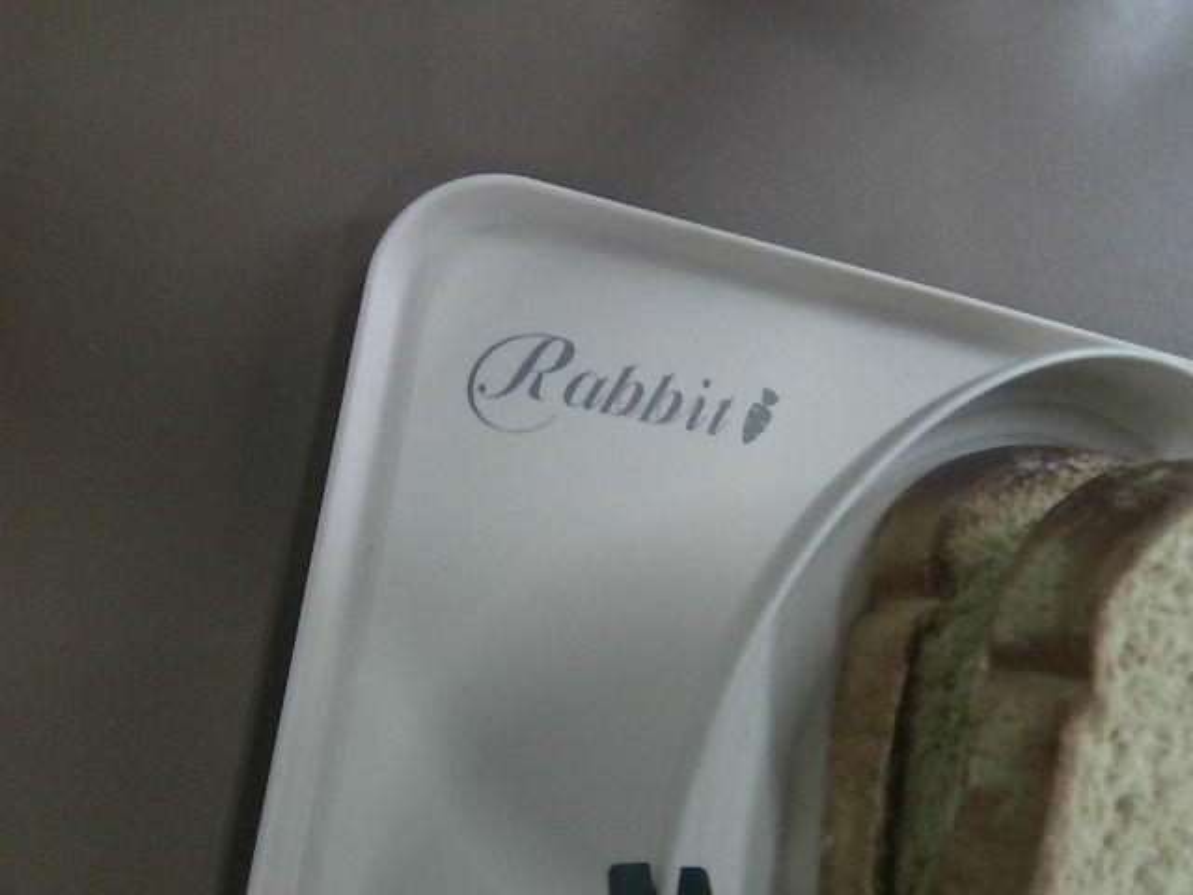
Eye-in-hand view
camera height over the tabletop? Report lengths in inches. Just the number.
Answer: 8.9
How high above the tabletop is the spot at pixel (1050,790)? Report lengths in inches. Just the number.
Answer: 4.4
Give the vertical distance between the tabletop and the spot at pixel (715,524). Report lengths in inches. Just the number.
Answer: 0.0
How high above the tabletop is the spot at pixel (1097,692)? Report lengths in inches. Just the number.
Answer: 4.5
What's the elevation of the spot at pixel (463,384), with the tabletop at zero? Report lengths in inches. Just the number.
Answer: 0.0
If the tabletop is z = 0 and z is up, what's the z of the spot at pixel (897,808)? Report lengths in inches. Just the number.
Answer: 3.5
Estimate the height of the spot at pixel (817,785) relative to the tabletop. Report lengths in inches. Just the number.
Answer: 2.8
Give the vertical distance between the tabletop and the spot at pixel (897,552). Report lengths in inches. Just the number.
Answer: 3.0
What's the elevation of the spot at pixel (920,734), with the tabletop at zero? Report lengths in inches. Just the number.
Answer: 3.5
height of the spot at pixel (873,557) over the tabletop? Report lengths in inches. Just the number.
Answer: 2.8
